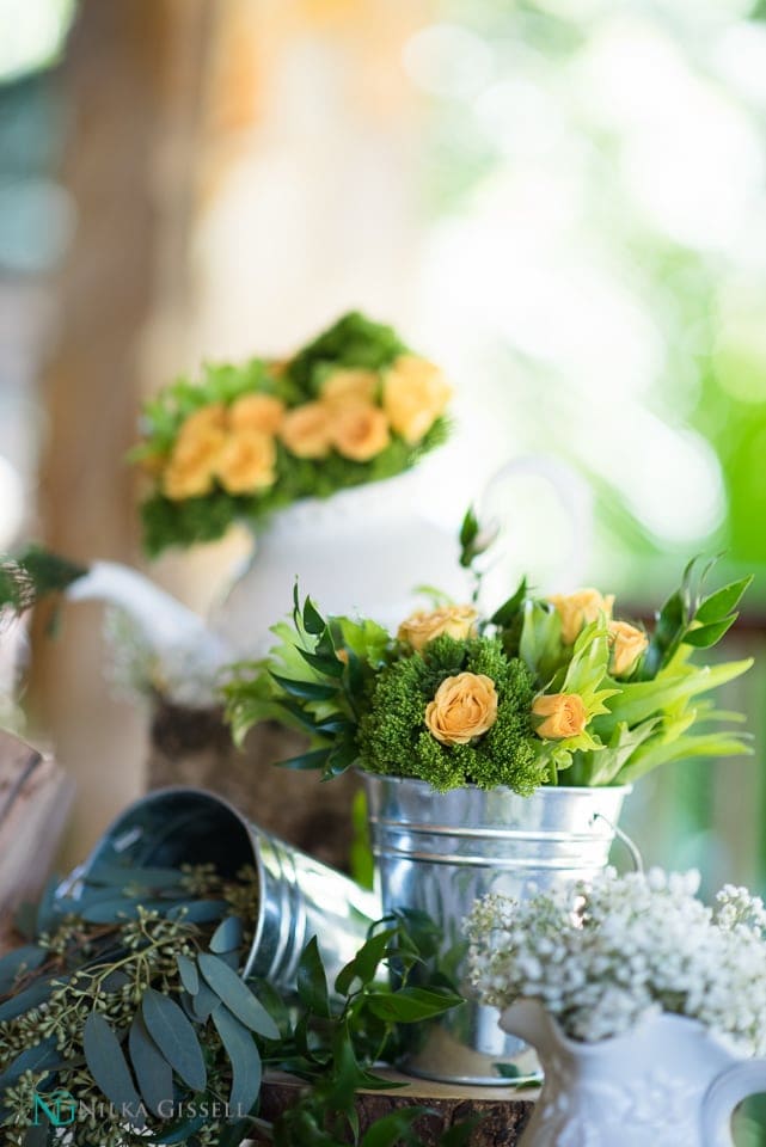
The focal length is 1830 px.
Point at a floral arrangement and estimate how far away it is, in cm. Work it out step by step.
Location: (502, 691)
Edges: (230, 698), (749, 662)
Span in pixels = √((749 - 230)² + (698 - 662)²) = 520 px
True span ≈ 25.4 cm
Distance from the camera = focal length × true span / span in pixels = 1830 × 25.4 / 520 = 89.4 cm
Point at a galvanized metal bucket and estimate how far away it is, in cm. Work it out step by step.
Location: (274, 862)
Edges: (121, 814), (362, 940)
Span in pixels = √((362 - 121)² + (940 - 814)²) = 272 px
True span ≈ 14.8 cm
Distance from the camera = focal length × true span / span in pixels = 1830 × 14.8 / 272 = 99.6 cm
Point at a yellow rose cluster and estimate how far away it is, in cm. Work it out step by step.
Location: (304, 428)
Edges: (163, 471), (447, 385)
Span in pixels = √((447 - 163)² + (471 - 385)²) = 297 px
True span ≈ 18.3 cm
Distance from the camera = focal length × true span / span in pixels = 1830 × 18.3 / 297 = 112.8 cm
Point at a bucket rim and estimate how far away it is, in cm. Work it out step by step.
Location: (497, 787)
Edges: (356, 771), (629, 792)
Span in pixels = √((629 - 356)² + (792 - 771)²) = 274 px
True span ≈ 13.2 cm
Distance from the camera = focal length × true span / span in pixels = 1830 × 13.2 / 274 = 88.2 cm
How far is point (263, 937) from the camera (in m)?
0.921
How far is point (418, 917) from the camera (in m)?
0.905
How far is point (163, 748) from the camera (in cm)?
120.5
